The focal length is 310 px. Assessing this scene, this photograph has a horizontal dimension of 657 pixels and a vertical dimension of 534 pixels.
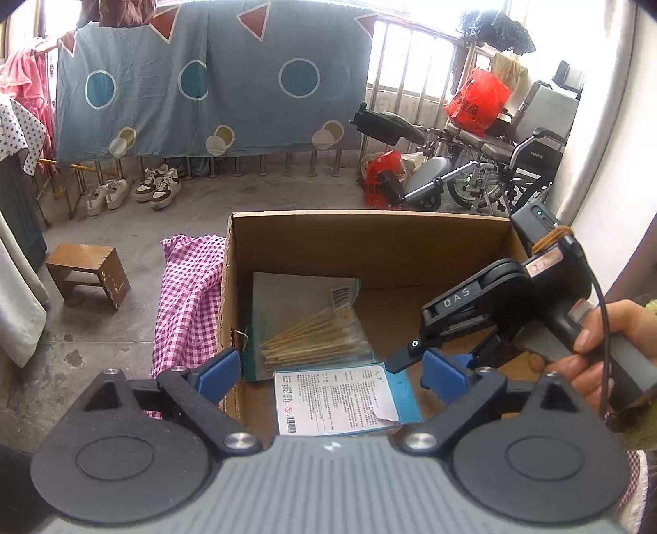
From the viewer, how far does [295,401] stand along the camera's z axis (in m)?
0.256

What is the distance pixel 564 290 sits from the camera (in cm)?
16.5

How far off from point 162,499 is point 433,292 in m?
0.414

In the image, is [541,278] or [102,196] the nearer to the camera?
[541,278]

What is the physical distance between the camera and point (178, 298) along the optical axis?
0.345 metres

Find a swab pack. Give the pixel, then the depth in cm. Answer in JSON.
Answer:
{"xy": [308, 325], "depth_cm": 32.4}

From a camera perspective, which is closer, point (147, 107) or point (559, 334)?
point (559, 334)

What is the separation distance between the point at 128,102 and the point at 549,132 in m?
2.038

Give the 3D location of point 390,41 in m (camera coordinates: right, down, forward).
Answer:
(0.337, -1.312, 1.294)

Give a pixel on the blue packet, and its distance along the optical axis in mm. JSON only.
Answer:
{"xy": [343, 399], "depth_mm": 262}

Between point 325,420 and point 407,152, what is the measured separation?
1561mm

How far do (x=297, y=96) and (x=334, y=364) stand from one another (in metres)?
1.550

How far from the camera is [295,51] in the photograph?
124.5 centimetres

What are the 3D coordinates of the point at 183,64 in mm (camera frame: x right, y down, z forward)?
(-748, -1096, 1152)

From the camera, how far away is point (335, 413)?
25.0 cm

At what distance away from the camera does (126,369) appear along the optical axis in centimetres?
73.1

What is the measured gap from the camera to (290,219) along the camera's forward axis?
1.015 feet

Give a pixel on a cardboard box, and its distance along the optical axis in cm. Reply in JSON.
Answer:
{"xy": [370, 234], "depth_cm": 34.2}

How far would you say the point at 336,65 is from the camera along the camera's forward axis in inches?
52.25

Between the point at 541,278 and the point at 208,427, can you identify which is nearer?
the point at 208,427

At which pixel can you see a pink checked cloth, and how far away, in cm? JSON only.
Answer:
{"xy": [189, 296], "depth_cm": 31.2}
